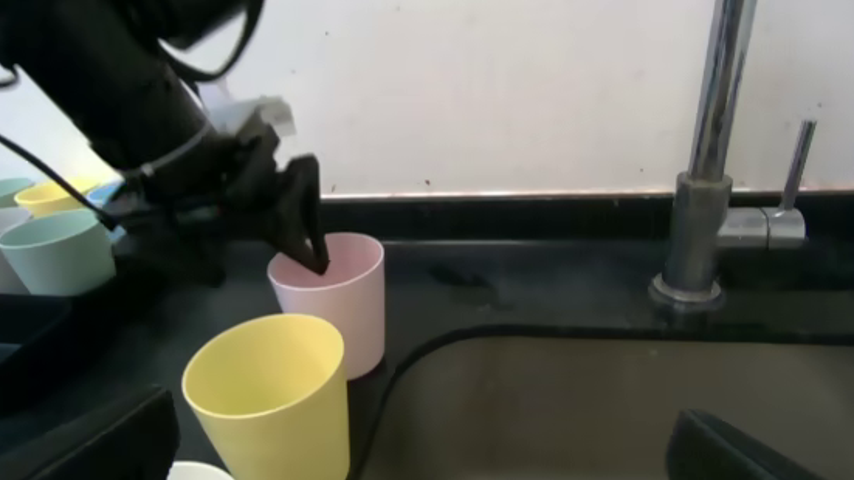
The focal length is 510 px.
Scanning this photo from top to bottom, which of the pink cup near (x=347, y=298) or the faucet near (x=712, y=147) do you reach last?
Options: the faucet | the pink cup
the pink cup
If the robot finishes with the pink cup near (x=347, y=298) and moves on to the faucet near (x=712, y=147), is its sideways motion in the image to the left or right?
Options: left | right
right
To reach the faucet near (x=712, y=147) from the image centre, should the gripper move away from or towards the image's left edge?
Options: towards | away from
away from
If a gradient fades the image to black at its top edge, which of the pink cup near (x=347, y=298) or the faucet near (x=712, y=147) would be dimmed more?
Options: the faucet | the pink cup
the faucet
